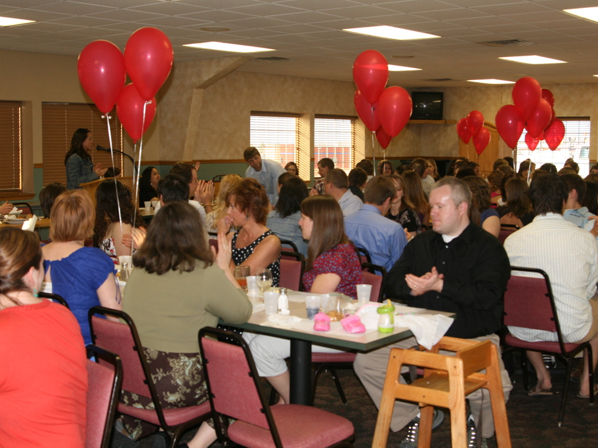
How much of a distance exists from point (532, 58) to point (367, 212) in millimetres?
6681

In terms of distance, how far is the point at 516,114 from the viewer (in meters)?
8.67

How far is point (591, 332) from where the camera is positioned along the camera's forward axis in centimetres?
376

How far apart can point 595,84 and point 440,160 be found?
373cm

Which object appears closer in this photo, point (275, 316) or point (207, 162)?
point (275, 316)

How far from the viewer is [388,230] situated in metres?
4.73

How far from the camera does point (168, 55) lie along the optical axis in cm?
523

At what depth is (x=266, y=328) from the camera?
2769 mm

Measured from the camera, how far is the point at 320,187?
798 centimetres

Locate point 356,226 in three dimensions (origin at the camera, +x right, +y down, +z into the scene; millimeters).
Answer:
(423, 19, 4837)

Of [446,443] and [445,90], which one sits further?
[445,90]

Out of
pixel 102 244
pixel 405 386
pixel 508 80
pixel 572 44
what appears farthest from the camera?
pixel 508 80

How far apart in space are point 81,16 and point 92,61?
168cm

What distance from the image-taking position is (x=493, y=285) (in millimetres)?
3058

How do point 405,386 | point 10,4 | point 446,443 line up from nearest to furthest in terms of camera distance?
point 405,386
point 446,443
point 10,4

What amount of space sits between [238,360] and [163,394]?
0.61m

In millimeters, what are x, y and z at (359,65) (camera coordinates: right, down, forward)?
(632, -1663, 6920)

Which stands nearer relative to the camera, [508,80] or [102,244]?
[102,244]

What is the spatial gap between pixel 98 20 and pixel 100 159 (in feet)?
12.5

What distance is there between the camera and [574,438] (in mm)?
3493

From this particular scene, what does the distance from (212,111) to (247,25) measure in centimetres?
442

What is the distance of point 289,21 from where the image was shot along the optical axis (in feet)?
23.0

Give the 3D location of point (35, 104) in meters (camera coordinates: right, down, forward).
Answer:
(-3.73, -1.69, 9.35)
